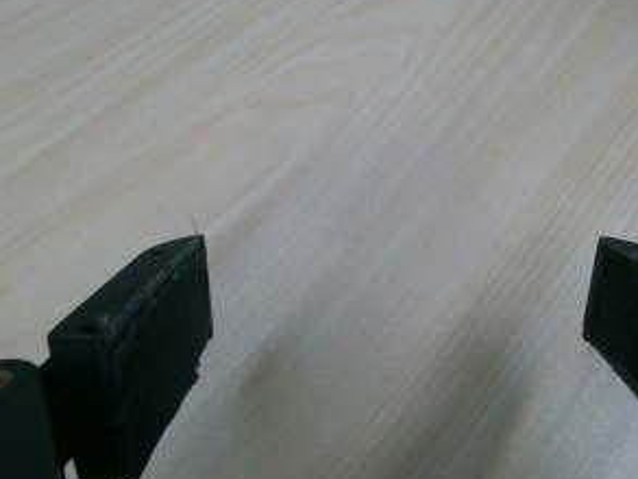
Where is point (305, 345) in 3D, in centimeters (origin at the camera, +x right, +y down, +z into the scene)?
(-0.3, 2.7, 12.3)

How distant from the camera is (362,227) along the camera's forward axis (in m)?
0.136

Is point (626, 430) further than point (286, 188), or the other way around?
point (286, 188)

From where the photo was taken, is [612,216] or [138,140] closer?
[612,216]

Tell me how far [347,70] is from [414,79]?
0.023 m

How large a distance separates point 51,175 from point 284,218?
0.076 metres

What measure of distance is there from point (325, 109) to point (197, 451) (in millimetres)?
106

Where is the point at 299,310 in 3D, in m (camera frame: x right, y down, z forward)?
(-0.005, 0.019, 0.127)

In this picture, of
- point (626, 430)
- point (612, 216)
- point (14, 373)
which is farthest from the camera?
point (612, 216)

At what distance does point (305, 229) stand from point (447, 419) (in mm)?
63

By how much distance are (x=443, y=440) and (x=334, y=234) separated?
2.39 inches

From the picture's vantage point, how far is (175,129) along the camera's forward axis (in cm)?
15.7

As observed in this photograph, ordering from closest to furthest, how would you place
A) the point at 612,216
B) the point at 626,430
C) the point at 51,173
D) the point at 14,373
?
1. the point at 14,373
2. the point at 626,430
3. the point at 612,216
4. the point at 51,173

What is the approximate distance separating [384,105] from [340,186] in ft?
0.111

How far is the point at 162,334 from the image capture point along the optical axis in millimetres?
78

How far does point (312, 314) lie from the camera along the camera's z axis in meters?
0.126

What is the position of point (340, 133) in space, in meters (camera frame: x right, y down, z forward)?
(0.007, -0.034, 0.150)

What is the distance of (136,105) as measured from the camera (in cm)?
16.2

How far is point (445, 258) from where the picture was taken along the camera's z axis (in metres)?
0.129

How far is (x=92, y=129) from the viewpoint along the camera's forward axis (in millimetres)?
159

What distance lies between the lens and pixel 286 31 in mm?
172

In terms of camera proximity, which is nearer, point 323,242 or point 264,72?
point 323,242

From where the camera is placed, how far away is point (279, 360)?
12.2 centimetres
